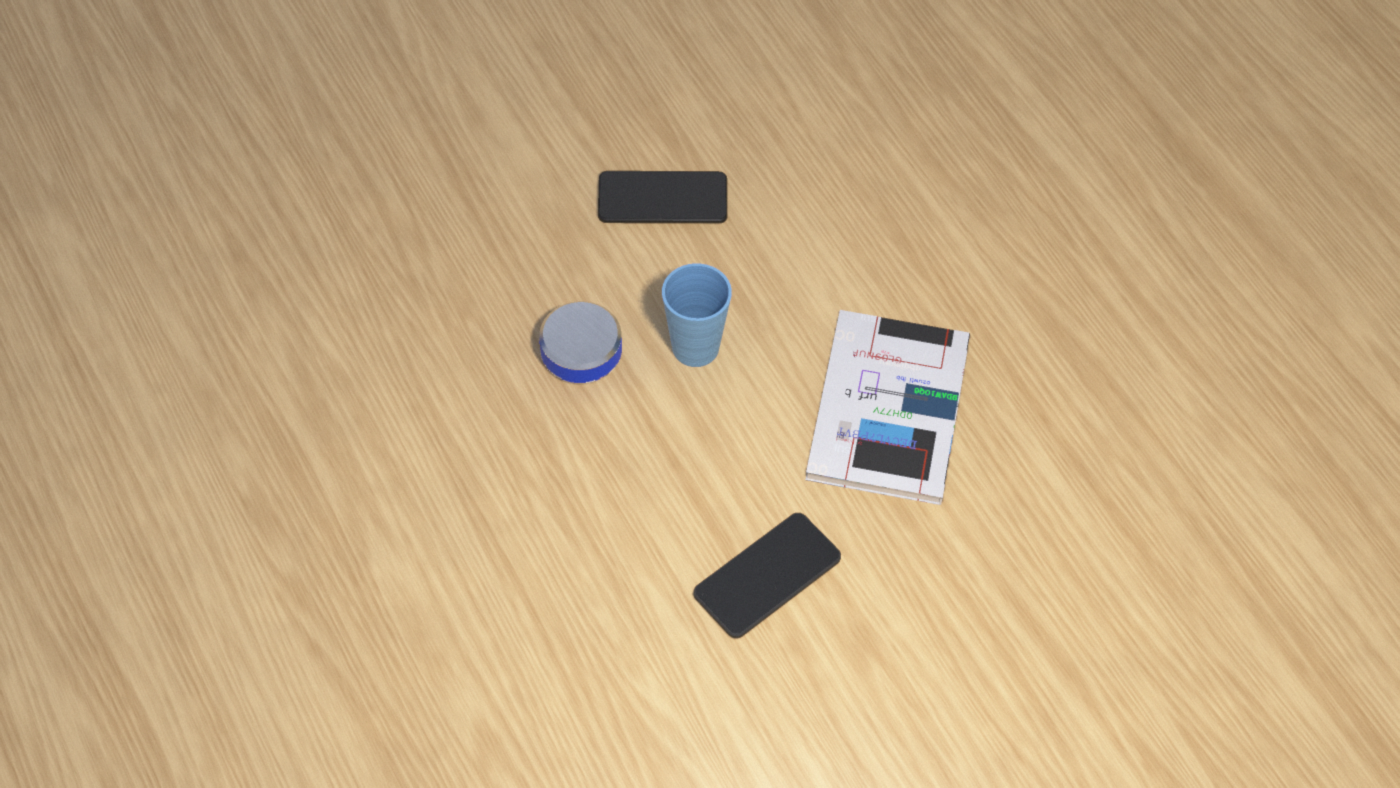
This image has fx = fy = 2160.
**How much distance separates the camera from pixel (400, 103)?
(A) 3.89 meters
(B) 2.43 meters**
(B)

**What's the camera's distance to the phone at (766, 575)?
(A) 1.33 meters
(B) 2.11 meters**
(B)

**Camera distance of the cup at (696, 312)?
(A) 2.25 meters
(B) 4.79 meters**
(A)

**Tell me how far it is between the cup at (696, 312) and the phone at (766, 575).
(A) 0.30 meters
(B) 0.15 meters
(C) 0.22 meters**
(A)

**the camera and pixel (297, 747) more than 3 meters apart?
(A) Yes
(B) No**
(B)

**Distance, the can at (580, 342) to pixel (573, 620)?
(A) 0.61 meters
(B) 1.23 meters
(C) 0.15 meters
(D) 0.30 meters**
(D)

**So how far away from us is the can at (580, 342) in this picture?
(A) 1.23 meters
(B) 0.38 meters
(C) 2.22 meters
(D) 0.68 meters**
(C)

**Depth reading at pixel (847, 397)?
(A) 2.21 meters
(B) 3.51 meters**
(A)

